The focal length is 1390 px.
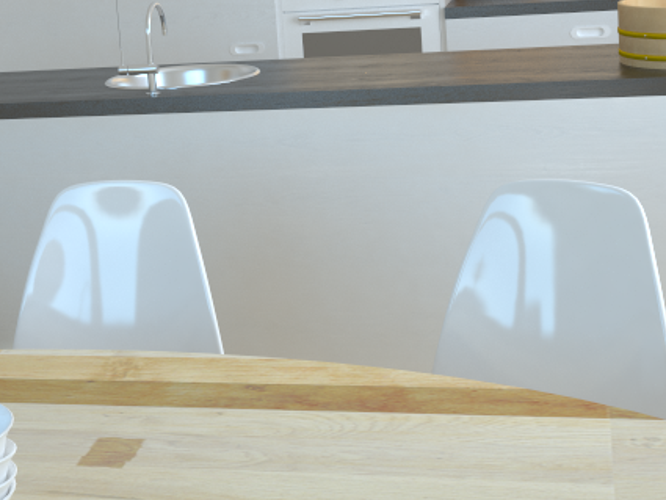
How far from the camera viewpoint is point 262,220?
327cm

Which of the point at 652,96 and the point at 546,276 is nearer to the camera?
the point at 546,276

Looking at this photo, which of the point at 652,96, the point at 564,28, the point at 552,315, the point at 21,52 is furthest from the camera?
the point at 21,52

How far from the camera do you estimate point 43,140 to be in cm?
331

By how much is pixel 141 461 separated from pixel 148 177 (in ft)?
5.26

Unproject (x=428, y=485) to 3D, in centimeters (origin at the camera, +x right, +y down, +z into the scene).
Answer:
(11, 27, 166)

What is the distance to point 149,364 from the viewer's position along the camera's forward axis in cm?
210

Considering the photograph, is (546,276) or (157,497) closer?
(157,497)

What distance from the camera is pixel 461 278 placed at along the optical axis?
2.43 metres

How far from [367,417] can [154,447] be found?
0.28 m

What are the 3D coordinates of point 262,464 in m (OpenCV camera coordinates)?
(-0.09, 0.26, 1.73)

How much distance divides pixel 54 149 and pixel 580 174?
123 cm

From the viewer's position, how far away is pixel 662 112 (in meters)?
3.05

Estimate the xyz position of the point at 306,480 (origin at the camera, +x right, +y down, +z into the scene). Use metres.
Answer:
(-0.03, 0.27, 1.68)

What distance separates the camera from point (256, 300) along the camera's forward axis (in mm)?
3325

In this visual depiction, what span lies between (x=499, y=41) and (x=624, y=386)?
2.71 meters

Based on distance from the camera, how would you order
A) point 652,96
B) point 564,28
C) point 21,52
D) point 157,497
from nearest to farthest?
point 157,497
point 652,96
point 564,28
point 21,52

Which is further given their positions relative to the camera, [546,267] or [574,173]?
[574,173]

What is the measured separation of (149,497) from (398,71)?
1.91m

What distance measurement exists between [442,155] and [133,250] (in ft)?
2.86

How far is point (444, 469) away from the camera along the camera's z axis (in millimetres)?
1700

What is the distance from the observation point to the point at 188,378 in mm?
2036

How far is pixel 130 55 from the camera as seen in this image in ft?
16.7
